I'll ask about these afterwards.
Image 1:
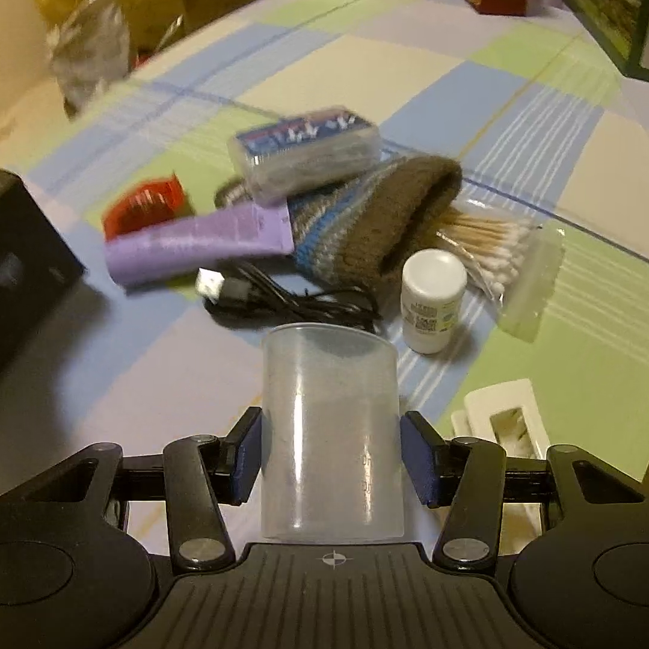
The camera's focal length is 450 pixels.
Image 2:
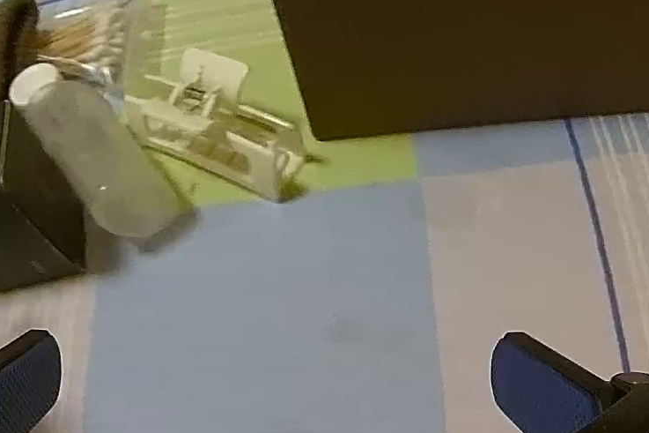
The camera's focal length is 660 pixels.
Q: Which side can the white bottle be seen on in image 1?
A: right
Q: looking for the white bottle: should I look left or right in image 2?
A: left
